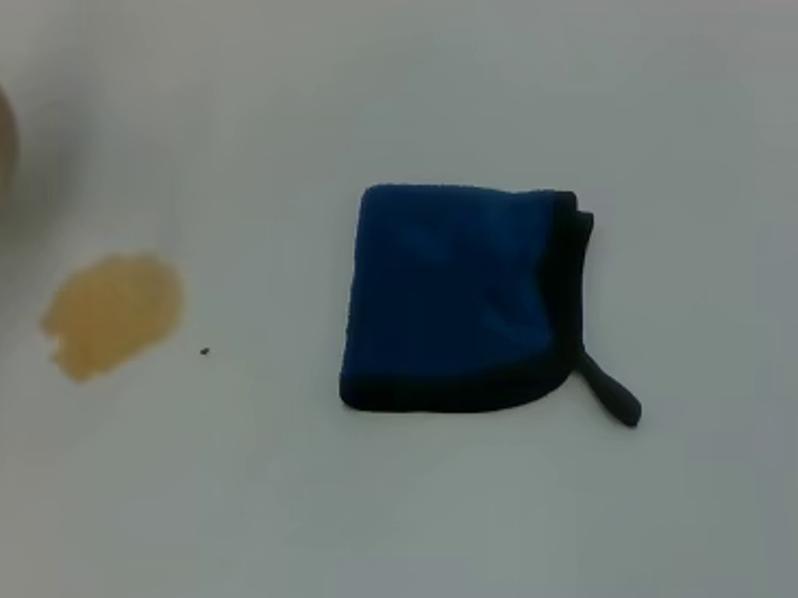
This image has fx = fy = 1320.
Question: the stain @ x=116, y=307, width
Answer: ~0.060 m.

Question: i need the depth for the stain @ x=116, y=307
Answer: ~0.610 m.

